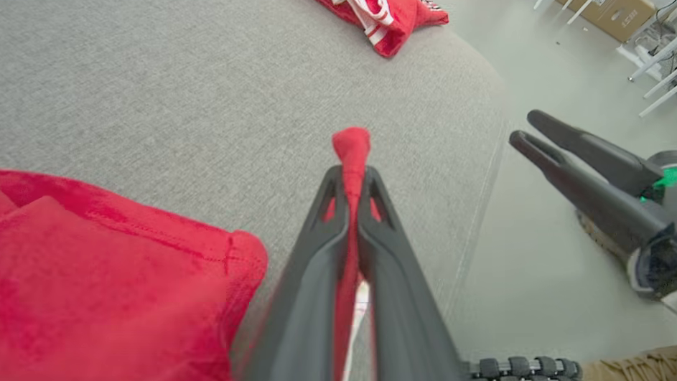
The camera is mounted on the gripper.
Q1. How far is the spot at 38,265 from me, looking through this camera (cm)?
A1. About 13.2 cm from the camera.

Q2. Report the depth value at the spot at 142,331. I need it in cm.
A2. The depth is 13.8 cm.

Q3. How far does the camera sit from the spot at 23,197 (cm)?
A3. The spot at 23,197 sits about 14.6 cm away.

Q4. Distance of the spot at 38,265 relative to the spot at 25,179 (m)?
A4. That's roughly 0.044 m.

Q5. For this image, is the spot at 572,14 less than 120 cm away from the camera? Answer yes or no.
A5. no

